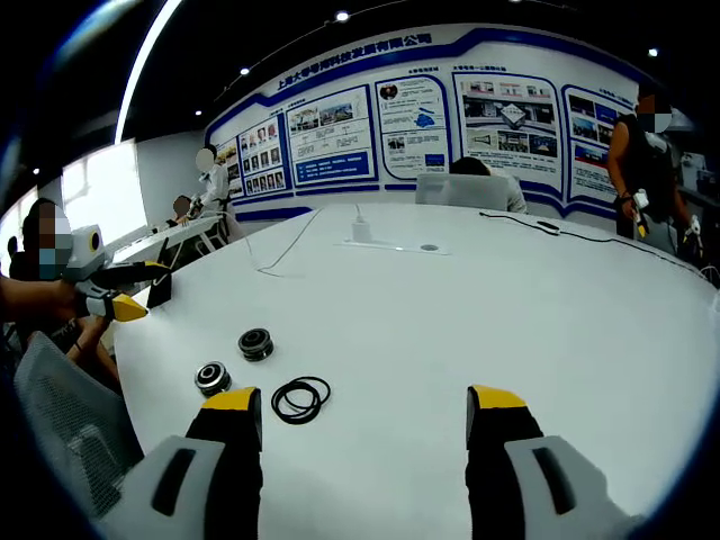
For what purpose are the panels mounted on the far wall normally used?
Displaying information to visitors
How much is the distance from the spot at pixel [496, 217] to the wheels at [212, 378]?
~93 centimeters
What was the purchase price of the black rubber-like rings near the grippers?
The photo cannot show this.
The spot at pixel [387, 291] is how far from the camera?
~37 centimeters
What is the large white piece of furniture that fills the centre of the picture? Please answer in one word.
Table
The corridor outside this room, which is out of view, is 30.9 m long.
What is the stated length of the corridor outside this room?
30.9 m
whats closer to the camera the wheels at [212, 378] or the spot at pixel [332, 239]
The wheels at [212, 378]
